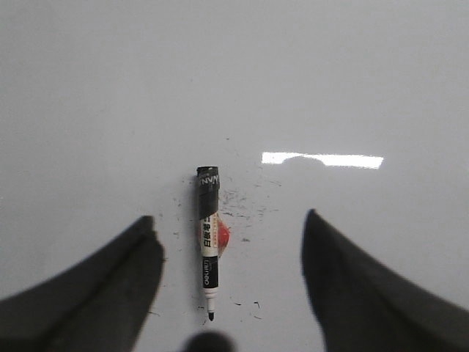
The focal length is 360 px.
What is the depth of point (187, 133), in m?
0.352
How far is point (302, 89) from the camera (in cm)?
35.5
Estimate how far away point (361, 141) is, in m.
0.354
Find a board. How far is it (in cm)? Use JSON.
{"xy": [88, 88], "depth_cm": 35.3}
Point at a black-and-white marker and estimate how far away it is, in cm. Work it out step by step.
Pixel: (208, 235)
Endpoints: (208, 166), (213, 319)
Apparent span = √((213 − 208)² + (319 − 166)²) = 153 px
Physical span ≈ 13.9 cm
Depth = focal length × physical span ÷ apparent span = 360 × 13.9 ÷ 153 = 32.7 cm
